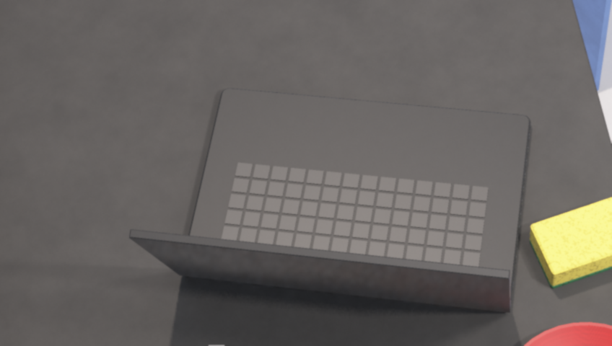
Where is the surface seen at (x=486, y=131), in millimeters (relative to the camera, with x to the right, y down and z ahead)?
(189, -43, 1551)

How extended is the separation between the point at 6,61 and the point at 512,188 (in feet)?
1.93

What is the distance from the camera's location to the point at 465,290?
4.410 feet

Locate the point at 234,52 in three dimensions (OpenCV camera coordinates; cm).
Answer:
(-7.9, -13.3, 164.6)

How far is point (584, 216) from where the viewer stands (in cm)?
146.4

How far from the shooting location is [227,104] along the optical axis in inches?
62.90

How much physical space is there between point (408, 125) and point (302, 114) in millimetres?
114

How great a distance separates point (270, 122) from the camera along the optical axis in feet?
5.19

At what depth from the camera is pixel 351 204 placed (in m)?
1.52

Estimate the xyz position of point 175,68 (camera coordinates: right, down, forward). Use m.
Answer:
(-0.144, -0.116, 1.642)

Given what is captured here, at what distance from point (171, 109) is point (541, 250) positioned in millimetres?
437

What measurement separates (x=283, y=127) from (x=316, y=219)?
11.7 cm

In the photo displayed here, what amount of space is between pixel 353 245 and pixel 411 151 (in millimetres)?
125

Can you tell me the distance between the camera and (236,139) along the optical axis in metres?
1.57

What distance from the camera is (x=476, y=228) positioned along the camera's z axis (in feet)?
4.90

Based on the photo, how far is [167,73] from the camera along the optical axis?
1.64 meters

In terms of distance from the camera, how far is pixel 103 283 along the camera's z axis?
1.52 meters

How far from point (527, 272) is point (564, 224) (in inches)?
2.42

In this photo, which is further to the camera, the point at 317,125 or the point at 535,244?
the point at 317,125
